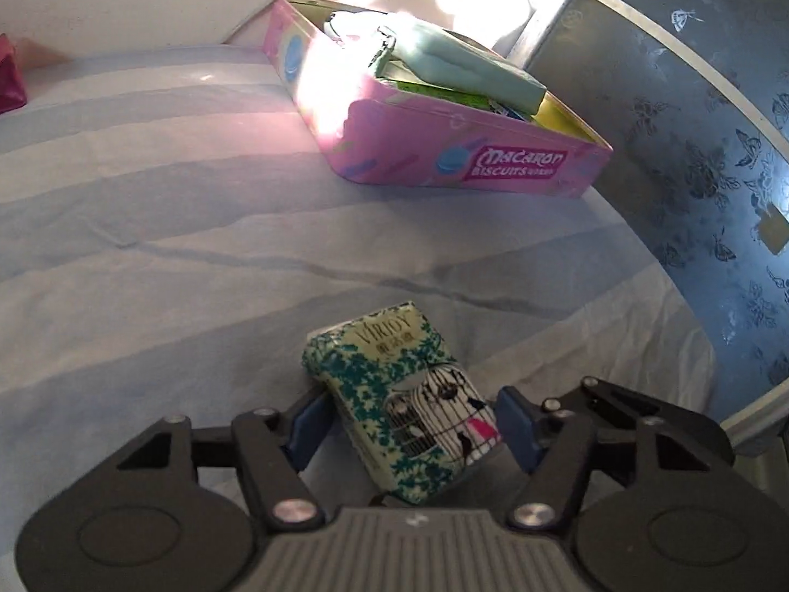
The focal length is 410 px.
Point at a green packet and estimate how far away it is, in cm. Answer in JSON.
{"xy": [416, 420], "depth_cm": 14.2}
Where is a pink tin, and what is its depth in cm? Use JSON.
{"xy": [379, 134], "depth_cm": 23.8}
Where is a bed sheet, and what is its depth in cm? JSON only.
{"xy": [173, 233], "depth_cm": 17.7}
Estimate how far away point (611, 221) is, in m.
0.43
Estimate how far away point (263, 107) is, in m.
0.29
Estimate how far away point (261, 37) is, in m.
0.39
